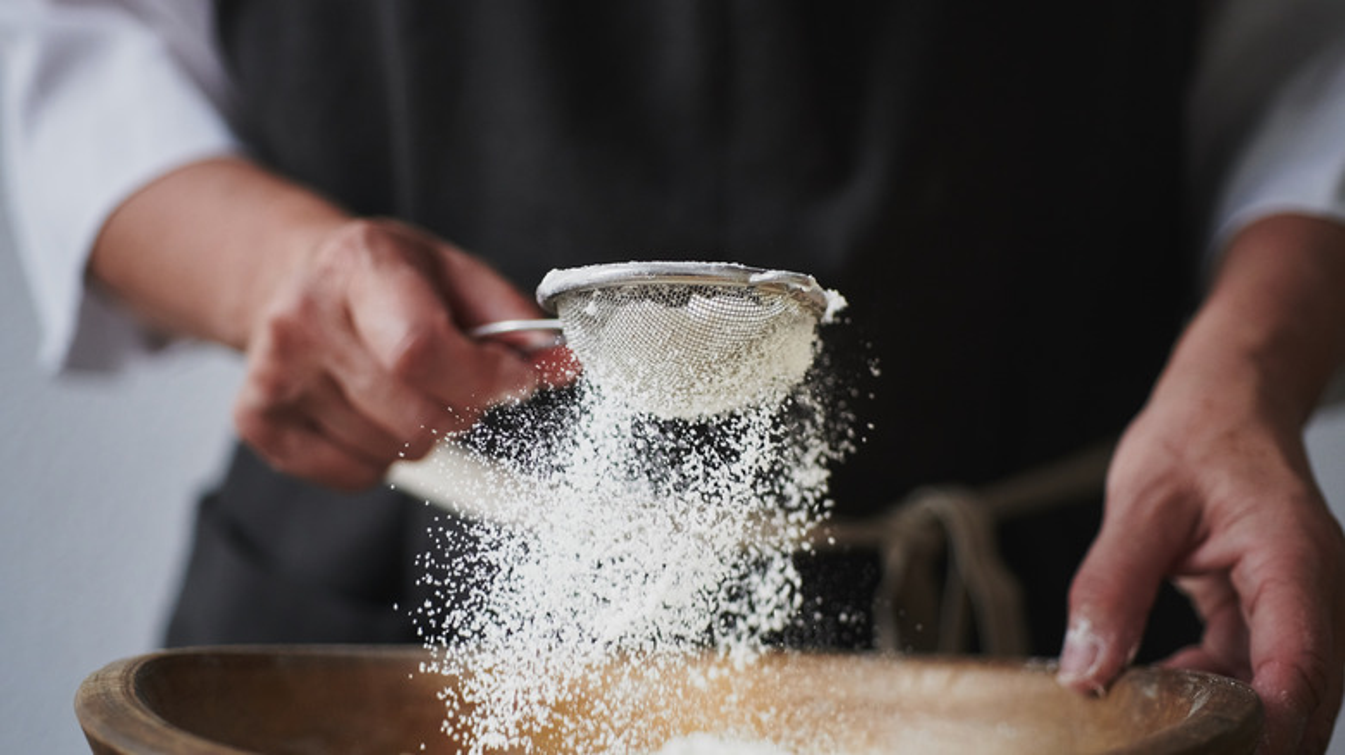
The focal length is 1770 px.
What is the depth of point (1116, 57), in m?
0.690
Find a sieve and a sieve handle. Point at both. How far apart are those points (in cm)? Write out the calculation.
Sieve: pixel (683, 331), depth ~ 51.0 cm
Sieve handle: pixel (514, 328), depth ~ 51.7 cm
Gap across the image ~ 4.9 cm
Depth gap = 51.7 - 51.0 = 0.7 cm
Distance = sqrt(gap across the image**2 + depth gap**2) = sqrt(4.9**2 + 0.7**2) = 4.9 cm
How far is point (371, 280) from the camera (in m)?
0.529
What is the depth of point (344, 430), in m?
0.574
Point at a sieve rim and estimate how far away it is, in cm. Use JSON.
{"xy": [681, 274], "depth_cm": 48.4}
